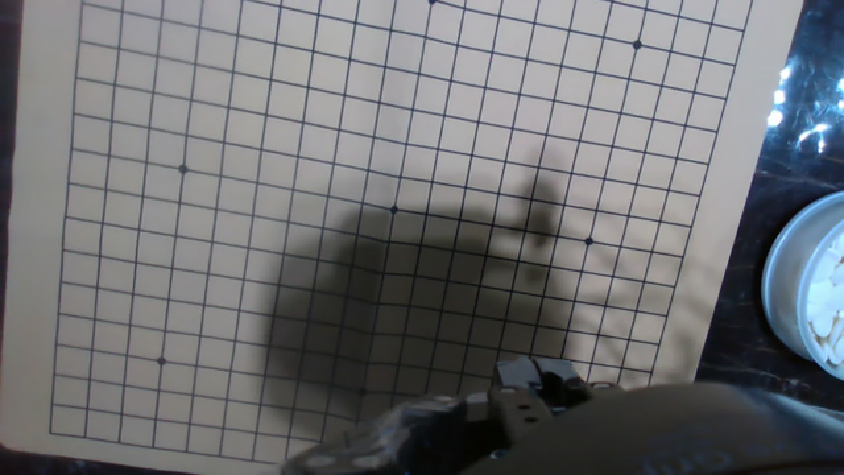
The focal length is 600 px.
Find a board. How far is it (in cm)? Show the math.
Pixel: (330, 157)
Edge pixels: (9, 237), (732, 237)
Size in pixels = 732 − 9 = 723 px
Actual size ≈ 49.5 cm
Depth = focal length × actual size ÷ size in pixels = 600 × 49.5 ÷ 723 = 41.1 cm
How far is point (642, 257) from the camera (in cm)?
42.9
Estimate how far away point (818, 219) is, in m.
0.401
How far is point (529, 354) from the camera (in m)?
0.438
